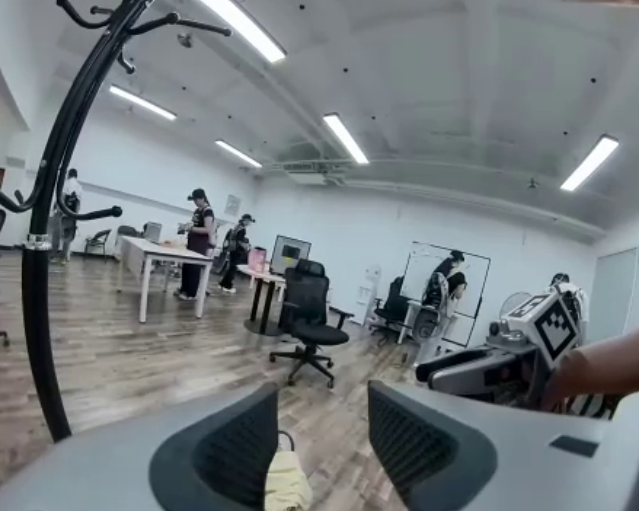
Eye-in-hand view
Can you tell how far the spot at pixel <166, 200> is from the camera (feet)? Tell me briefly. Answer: Its depth is about 14.5 ft.
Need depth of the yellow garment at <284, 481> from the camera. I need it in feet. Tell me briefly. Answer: I'd say 1.4 ft.
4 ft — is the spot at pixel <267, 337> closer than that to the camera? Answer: no
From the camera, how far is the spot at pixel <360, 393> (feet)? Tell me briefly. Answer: Around 5.5 ft.
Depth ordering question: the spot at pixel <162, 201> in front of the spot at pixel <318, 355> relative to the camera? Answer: no
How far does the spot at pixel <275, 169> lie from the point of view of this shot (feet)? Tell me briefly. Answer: Around 17.7 ft.
